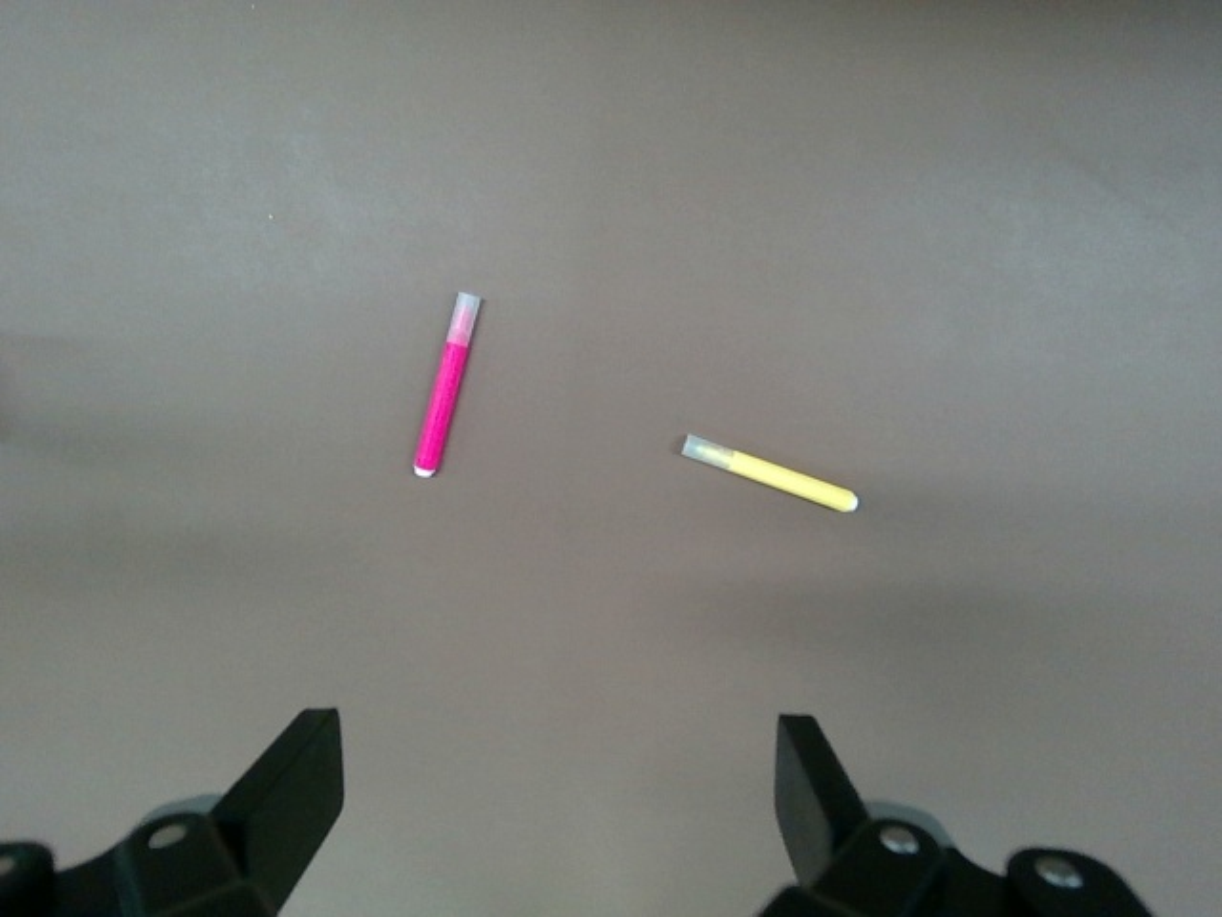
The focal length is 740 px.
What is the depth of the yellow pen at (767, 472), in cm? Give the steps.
Real size ≈ 13.4 cm
Edges: (683, 443), (858, 505)
Size in pixels = sqrt((858 - 683)^2 + (505 - 443)^2) = 186 px
Depth = focal length * real size / size in pixels = 740 * 13.4 / 186 = 53.3 cm
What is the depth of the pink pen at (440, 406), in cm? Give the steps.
Real size ≈ 13.2 cm
Edges: (422, 477), (470, 296)
Size in pixels = sqrt((470 - 422)^2 + (477 - 296)^2) = 187 px
Depth = focal length * real size / size in pixels = 740 * 13.2 / 187 = 52.2 cm
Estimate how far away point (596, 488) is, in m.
0.540
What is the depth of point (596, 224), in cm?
50.7
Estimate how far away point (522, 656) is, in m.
0.564
